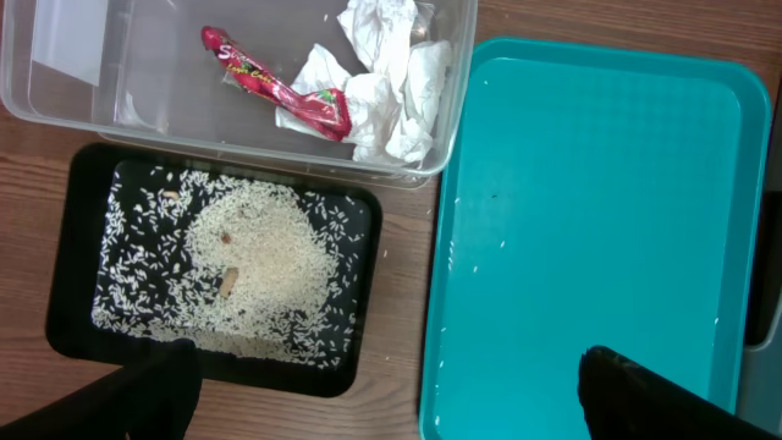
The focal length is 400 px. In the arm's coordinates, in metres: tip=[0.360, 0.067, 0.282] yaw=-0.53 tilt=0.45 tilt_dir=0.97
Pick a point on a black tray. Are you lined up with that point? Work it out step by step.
Black tray: pixel (80, 341)
Going straight down, the gripper lands at: (380, 254)
Error right in the picture: about -0.284 m
Error up in the picture: about -0.084 m
Picture right, in the arm's axes = (cos(yaw), sin(yaw)) = (cos(-0.53), sin(-0.53)) = (0.863, -0.506)
Picture up, in the arm's axes = (-sin(yaw), cos(yaw)) = (0.506, 0.863)
Move = error right * picture right + error up * picture up = -0.284 * (0.863, -0.506) + (-0.084) * (0.506, 0.863) = (-0.288, 0.071) m
New position = tip + move = (0.360, 0.067) + (-0.288, 0.071) = (0.072, 0.138) m
Length of the move = sqrt((-0.288)^2 + 0.071^2) = 0.297 m
Lined up (within 0.02 m)? 0.297 >= 0.02, so no
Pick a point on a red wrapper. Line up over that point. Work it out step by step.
Red wrapper: pixel (319, 108)
Going straight down, the gripper lands at: (380, 254)
Error right in the picture: about -0.054 m
Error up in the picture: about 0.130 m
Picture right, in the arm's axes = (cos(yaw), sin(yaw)) = (cos(-0.53), sin(-0.53)) = (0.863, -0.506)
Picture up, in the arm's axes = (-sin(yaw), cos(yaw)) = (0.506, 0.863)
Move = error right * picture right + error up * picture up = -0.054 * (0.863, -0.506) + 0.130 * (0.506, 0.863) = (0.019, 0.140) m
New position = tip + move = (0.360, 0.067) + (0.019, 0.140) = (0.379, 0.207) m
Length of the move = sqrt(0.019^2 + 0.140^2) = 0.141 m
Lined up to begin with (within 0.02 m)? 0.141 >= 0.02, so no
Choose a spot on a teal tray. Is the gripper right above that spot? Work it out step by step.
Teal tray: pixel (604, 175)
Going straight down, the gripper lands at: (380, 254)
Error right in the picture: about 0.217 m
Error up in the picture: about 0.079 m
Picture right, in the arm's axes = (cos(yaw), sin(yaw)) = (cos(-0.53), sin(-0.53)) = (0.863, -0.506)
Picture up, in the arm's axes = (-sin(yaw), cos(yaw)) = (0.506, 0.863)
Move = error right * picture right + error up * picture up = 0.217 * (0.863, -0.506) + 0.079 * (0.506, 0.863) = (0.227, -0.042) m
New position = tip + move = (0.360, 0.067) + (0.227, -0.042) = (0.587, 0.025) m
Length of the move = sqrt(0.227^2 + (-0.042)^2) = 0.231 m
Lined up (within 0.02 m)? 0.231 >= 0.02, so no
